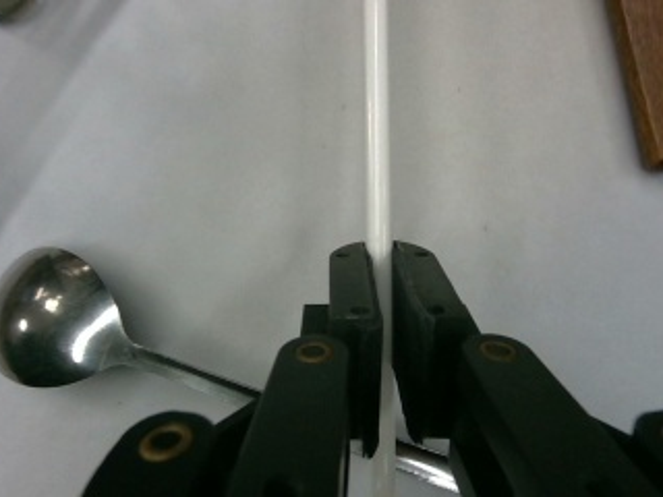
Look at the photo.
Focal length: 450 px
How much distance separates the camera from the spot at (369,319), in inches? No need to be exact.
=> 3in
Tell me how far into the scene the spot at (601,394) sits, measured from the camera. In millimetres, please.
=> 123mm
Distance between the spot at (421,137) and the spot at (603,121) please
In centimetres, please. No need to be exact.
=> 6cm
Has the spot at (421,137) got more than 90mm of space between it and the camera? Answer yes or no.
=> Yes
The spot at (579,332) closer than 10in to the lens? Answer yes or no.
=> Yes
